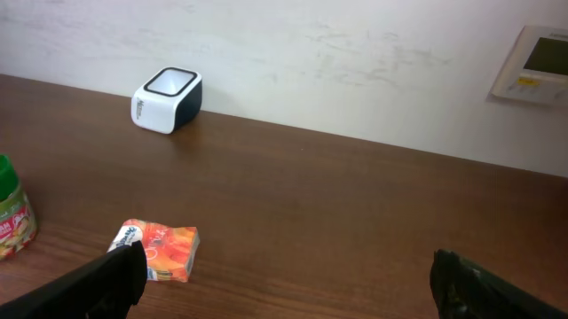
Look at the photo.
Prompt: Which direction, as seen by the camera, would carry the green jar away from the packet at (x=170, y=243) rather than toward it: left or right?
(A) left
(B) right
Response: A

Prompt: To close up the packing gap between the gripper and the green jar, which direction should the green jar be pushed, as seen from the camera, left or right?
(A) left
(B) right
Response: B

